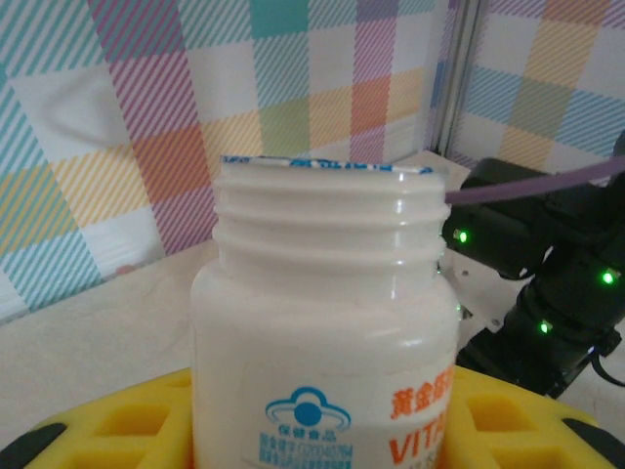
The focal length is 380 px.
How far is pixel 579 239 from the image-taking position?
22.4 cm

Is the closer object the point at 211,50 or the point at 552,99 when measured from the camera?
the point at 211,50

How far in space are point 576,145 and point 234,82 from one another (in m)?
0.561

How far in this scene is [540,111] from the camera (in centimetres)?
65.7

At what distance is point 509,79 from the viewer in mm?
678

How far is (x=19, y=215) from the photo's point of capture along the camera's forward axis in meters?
0.416

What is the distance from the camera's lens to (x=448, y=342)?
0.058 metres

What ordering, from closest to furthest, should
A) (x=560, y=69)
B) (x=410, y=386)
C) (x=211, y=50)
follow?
1. (x=410, y=386)
2. (x=211, y=50)
3. (x=560, y=69)

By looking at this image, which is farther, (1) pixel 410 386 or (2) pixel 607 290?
(2) pixel 607 290

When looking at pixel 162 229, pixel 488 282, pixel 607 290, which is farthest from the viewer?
pixel 162 229

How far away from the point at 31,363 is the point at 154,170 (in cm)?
25.4

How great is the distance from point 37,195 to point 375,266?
1.572ft

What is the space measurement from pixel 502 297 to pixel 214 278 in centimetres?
48.9

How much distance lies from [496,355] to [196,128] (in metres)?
0.419

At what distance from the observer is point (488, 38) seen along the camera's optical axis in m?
0.681

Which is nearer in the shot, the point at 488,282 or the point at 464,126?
the point at 488,282

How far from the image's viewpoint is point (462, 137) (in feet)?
2.606

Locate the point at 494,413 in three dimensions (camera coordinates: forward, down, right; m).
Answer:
(0.069, 0.032, 0.034)

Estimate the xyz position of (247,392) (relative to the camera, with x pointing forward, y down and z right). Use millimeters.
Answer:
(54, 22, -8)

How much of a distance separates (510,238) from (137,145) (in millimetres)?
411

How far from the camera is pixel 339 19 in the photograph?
54.3cm

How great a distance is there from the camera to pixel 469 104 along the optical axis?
0.756 meters

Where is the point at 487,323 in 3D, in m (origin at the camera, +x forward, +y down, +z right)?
(0.439, 0.102, 0.208)
